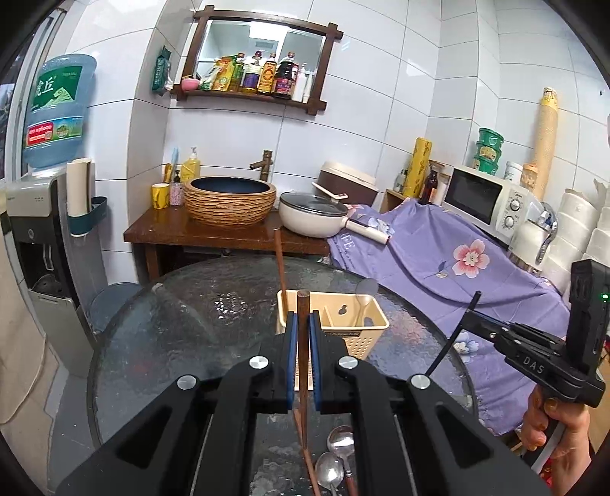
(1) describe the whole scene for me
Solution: a gripper reaches over a dark round table with a cream plastic basket and some spoons on it, and it seems to be holding a thin brown stick. behind it, a wooden counter has a woven-look basin with a tap and a white pan with a lid. there's a water dispenser on the left, and a microwave and a purple flowered cloth on the right.
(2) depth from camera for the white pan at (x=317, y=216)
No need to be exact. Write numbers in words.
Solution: eighty-four centimetres
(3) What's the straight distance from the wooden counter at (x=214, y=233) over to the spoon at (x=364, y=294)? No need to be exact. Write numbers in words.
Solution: sixty-four centimetres
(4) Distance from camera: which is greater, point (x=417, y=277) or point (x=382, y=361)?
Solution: point (x=417, y=277)
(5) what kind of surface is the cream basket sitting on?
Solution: it's on a dark, shiny round table.
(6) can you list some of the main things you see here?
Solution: water dispenser, basin, lidded pan, microwave, utensil basket, spoons, mirror, bottles
